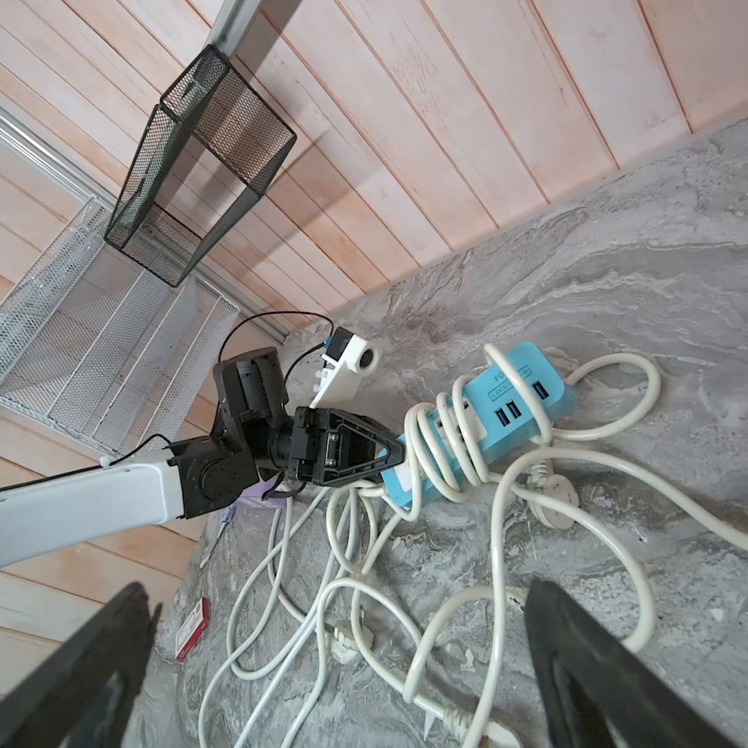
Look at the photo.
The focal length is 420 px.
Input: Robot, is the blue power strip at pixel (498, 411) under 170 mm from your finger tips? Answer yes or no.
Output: No.
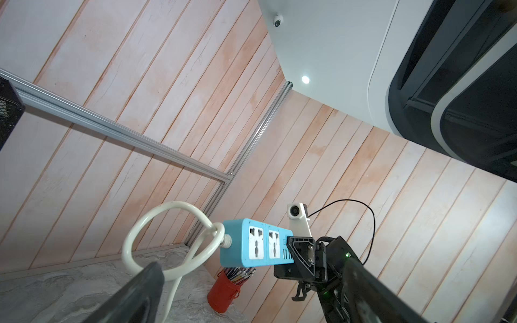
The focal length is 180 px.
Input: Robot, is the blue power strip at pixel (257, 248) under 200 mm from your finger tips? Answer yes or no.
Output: Yes.
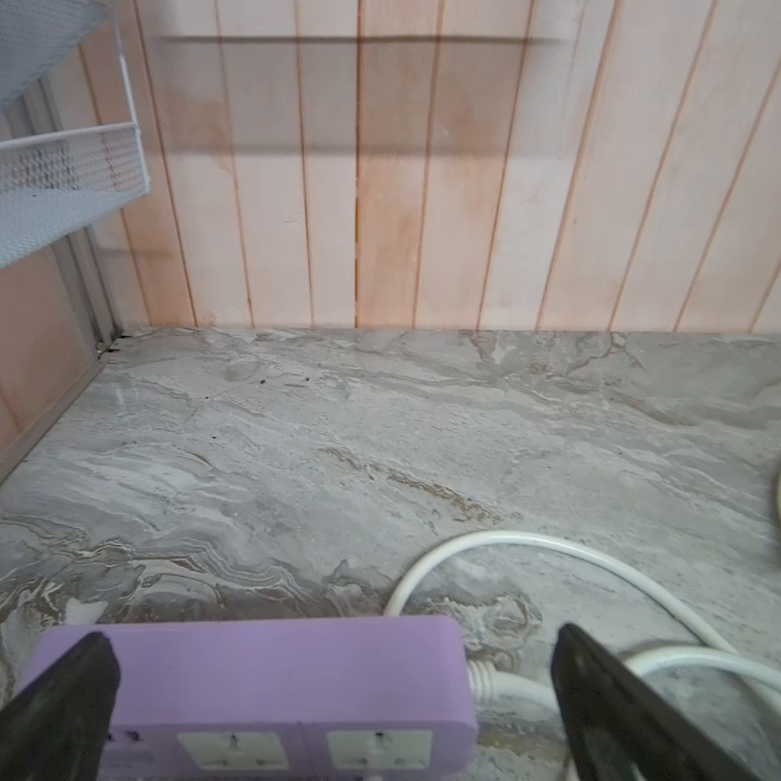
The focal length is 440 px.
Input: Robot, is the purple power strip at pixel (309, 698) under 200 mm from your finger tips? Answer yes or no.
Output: Yes.
